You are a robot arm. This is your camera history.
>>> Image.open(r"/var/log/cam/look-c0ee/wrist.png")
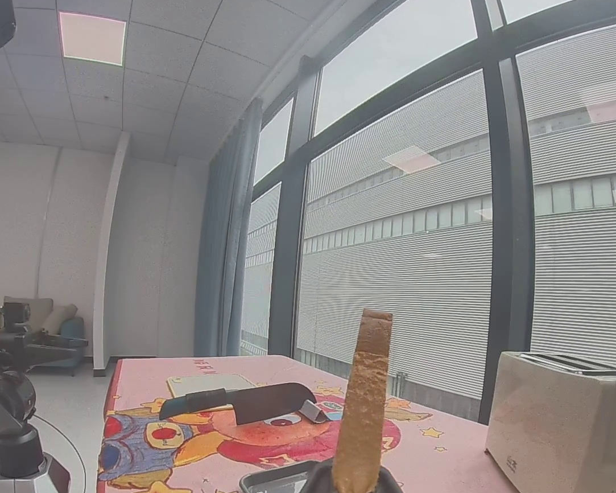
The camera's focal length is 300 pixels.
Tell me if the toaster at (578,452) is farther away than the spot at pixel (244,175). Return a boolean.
False
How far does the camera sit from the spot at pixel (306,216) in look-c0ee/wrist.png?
Approximately 2.03 m
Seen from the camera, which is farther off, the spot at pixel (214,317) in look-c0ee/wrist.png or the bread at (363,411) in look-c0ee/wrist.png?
The spot at pixel (214,317) in look-c0ee/wrist.png
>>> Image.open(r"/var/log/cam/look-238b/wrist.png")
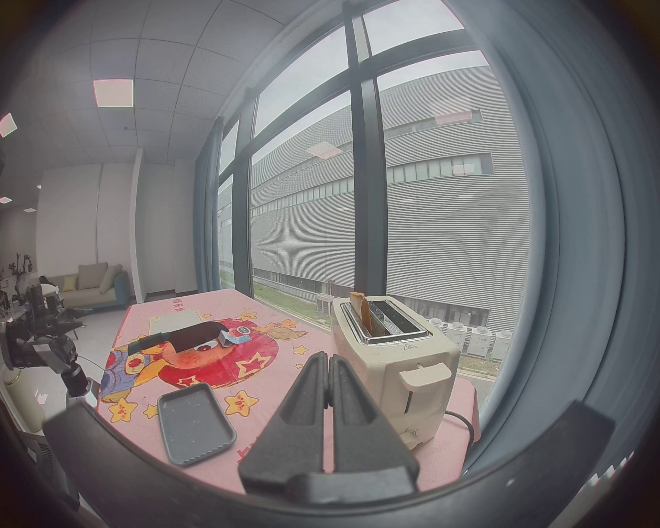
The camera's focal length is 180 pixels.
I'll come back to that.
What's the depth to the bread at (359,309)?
Approximately 0.25 m
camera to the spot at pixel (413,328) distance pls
Approximately 0.21 m
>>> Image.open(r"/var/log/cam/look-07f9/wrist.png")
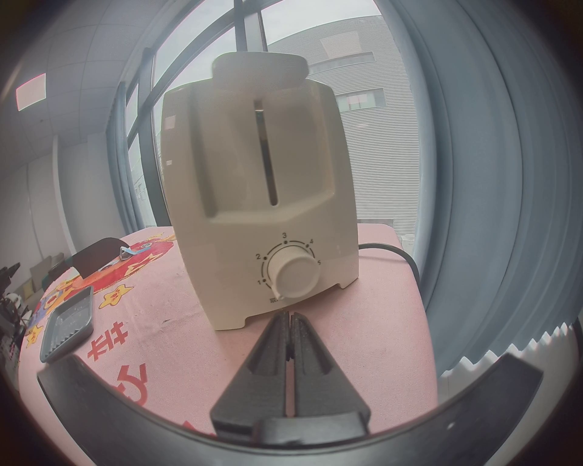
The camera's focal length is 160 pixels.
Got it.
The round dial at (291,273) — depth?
Approximately 0.08 m
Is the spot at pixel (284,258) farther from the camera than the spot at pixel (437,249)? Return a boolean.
False
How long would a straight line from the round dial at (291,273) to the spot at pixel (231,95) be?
Approximately 0.10 m
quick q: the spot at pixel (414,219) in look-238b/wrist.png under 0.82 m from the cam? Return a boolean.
True
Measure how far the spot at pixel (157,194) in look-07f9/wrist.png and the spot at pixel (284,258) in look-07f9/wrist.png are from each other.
Approximately 1.85 m
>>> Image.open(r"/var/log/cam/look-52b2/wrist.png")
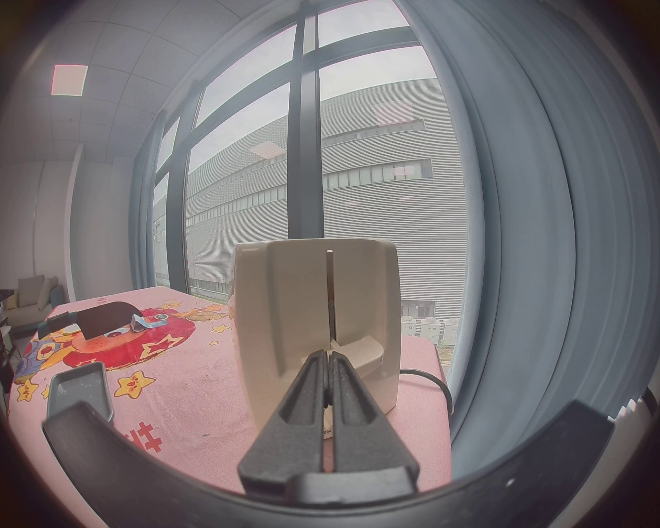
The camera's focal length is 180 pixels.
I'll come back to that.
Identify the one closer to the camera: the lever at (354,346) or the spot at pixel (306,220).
The lever at (354,346)
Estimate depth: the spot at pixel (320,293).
Approximately 0.11 m
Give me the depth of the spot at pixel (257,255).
Approximately 0.09 m
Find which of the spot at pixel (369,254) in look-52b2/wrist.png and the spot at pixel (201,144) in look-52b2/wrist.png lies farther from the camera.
The spot at pixel (201,144) in look-52b2/wrist.png
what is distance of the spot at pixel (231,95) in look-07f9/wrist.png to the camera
Approximately 0.07 m
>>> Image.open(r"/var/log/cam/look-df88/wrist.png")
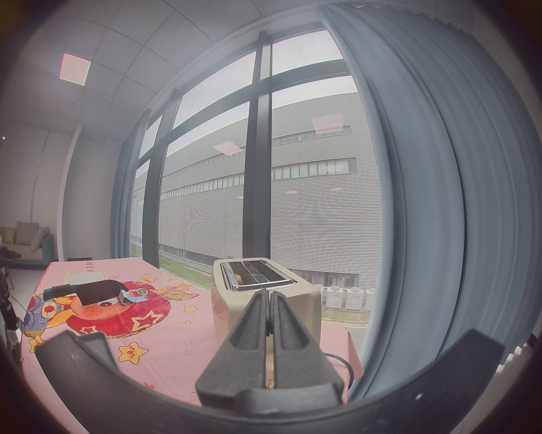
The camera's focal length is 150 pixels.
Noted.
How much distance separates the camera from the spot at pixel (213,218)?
Approximately 0.98 m
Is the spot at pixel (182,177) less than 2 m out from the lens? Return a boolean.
True
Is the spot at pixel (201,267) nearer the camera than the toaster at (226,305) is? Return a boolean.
False
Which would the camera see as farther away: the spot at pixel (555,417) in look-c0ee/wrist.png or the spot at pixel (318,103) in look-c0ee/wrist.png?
The spot at pixel (318,103) in look-c0ee/wrist.png
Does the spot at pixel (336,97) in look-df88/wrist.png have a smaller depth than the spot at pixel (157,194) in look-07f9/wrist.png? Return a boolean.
True
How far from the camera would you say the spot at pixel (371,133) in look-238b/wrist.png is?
Approximately 0.65 m
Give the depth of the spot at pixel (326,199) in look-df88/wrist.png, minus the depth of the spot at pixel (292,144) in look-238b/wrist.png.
-0.53 m
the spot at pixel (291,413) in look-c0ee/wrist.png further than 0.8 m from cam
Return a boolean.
False
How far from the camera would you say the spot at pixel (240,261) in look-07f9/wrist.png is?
Approximately 0.08 m
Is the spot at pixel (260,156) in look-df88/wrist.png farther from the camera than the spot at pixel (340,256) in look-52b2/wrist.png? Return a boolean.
True
